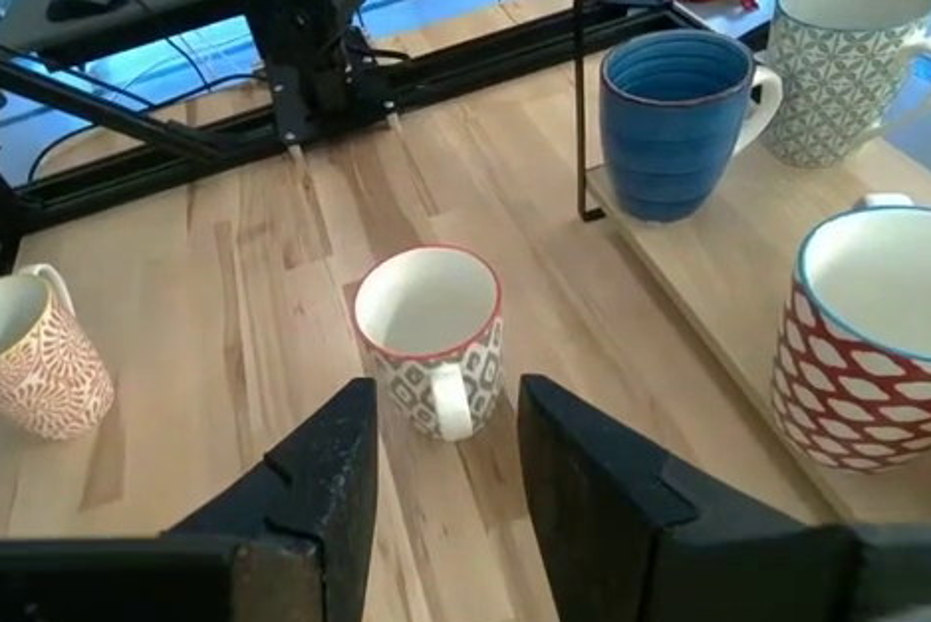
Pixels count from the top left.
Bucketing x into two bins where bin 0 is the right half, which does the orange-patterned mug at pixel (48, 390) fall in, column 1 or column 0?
column 1
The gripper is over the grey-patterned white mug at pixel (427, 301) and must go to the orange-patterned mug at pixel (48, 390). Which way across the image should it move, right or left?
left
